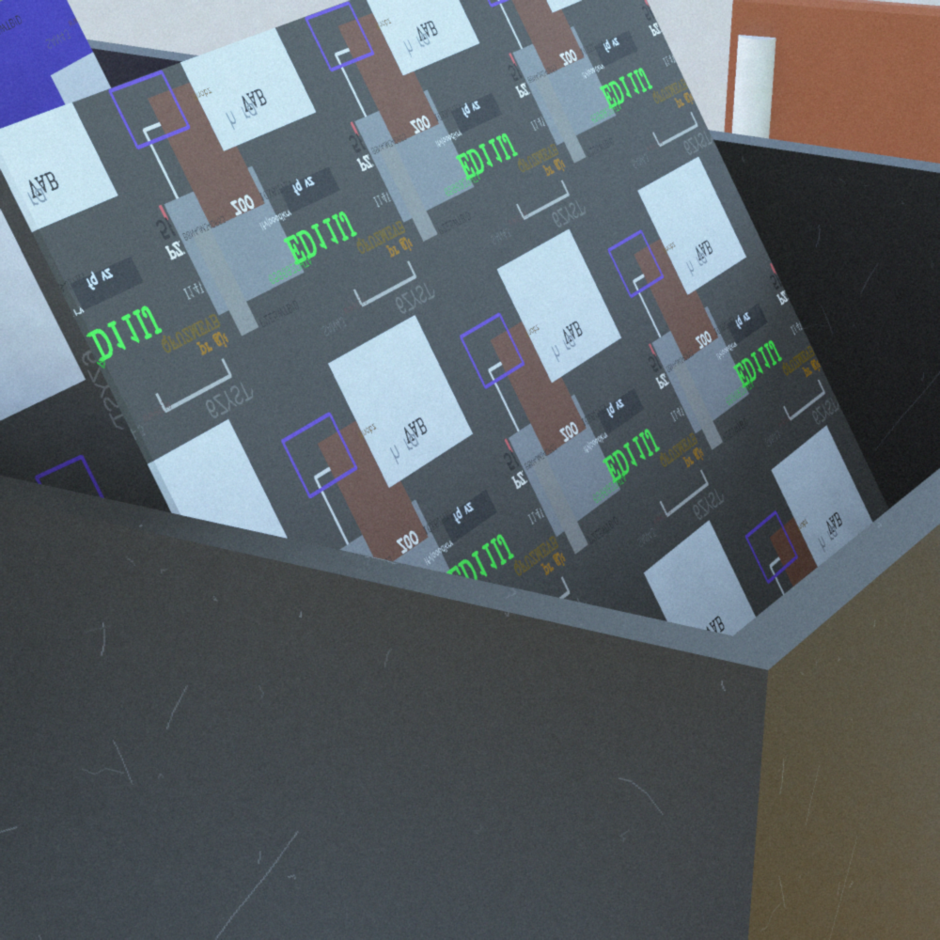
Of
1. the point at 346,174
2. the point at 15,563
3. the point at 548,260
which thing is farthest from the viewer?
the point at 548,260

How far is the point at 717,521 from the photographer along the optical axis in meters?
0.620

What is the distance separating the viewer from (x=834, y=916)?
1.515 feet

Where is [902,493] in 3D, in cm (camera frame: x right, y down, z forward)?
(9.9, 0.5, 72.0)

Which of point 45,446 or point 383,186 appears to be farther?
point 383,186

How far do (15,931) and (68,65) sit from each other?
29.9cm

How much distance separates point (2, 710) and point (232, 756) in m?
0.041

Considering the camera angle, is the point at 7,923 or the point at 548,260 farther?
the point at 548,260

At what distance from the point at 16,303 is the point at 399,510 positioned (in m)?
0.082

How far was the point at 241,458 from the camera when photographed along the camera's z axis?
505mm

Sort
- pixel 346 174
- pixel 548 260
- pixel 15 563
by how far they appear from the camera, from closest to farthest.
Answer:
pixel 15 563
pixel 346 174
pixel 548 260

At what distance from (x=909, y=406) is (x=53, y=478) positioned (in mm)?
274

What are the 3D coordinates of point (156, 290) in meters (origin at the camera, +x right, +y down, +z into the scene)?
(-0.050, -0.029, 0.502)

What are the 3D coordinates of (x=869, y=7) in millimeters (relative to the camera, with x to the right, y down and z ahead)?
(293, -339, 2300)

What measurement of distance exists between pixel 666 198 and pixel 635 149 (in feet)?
0.040

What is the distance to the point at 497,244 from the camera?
58.9 cm

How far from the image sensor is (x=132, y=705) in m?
0.467

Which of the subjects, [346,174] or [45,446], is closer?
[45,446]

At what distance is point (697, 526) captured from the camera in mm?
613

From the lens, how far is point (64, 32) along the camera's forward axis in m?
0.738

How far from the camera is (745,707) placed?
0.419 metres

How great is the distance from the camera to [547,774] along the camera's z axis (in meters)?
0.436

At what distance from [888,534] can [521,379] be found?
0.415 feet
